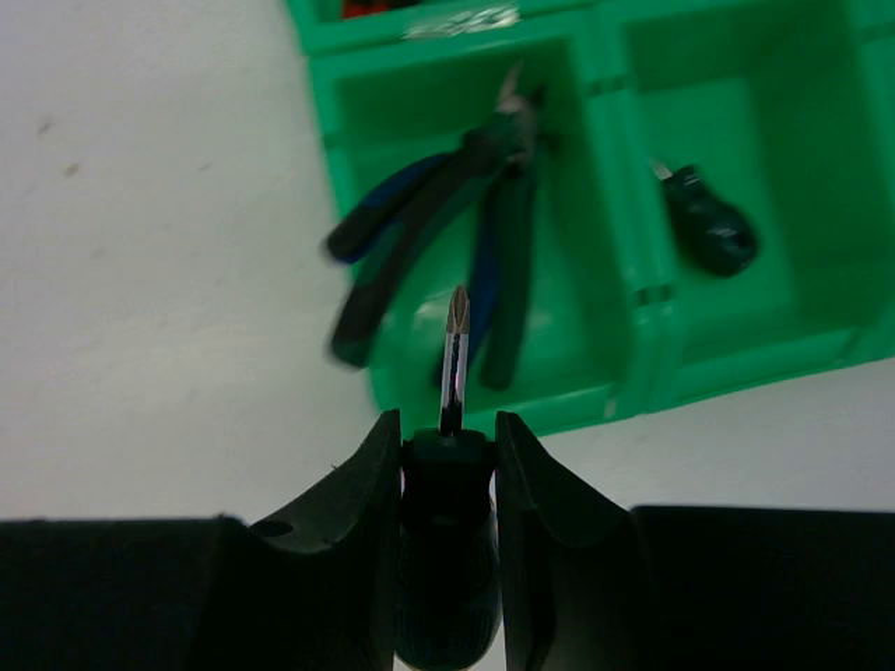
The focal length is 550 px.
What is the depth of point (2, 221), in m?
0.287
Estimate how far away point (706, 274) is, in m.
0.309
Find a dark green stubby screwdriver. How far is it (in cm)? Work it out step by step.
Pixel: (449, 586)
Edge pixels: (404, 478), (490, 478)
Size in the image = 490 - 404 = 86 px
True size ≈ 1.8 cm
Distance = focal length * true size / size in the image = 550 * 1.8 / 86 = 11.5 cm
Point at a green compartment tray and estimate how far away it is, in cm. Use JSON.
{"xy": [769, 94], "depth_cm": 29.6}
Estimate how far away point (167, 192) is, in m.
0.293
